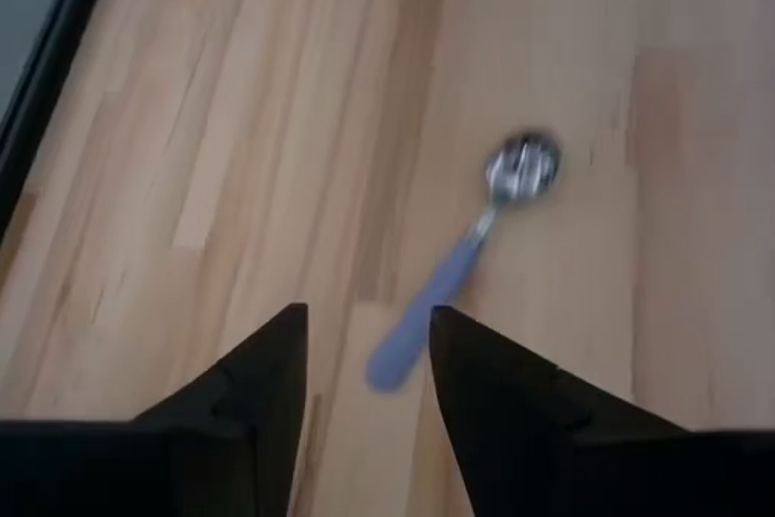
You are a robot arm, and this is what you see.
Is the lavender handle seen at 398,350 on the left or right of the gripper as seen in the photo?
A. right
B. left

A

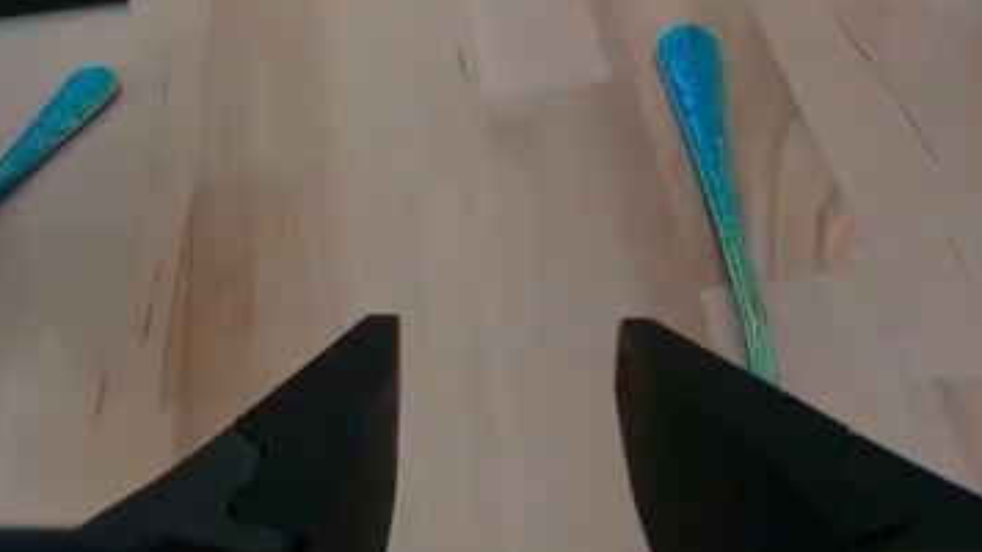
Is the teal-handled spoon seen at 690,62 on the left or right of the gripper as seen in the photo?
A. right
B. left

A

